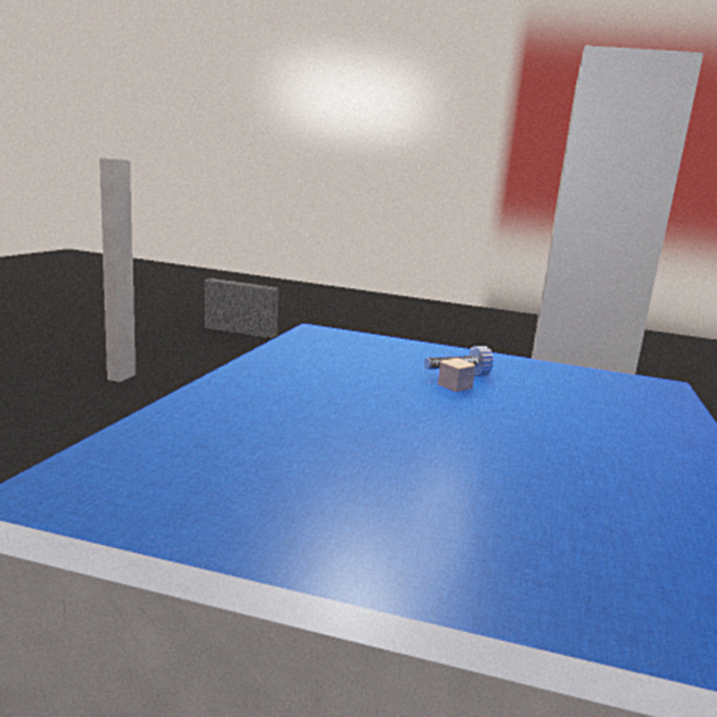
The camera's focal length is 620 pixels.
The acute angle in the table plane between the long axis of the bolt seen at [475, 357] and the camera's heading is 67 degrees.
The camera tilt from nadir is 73 degrees.
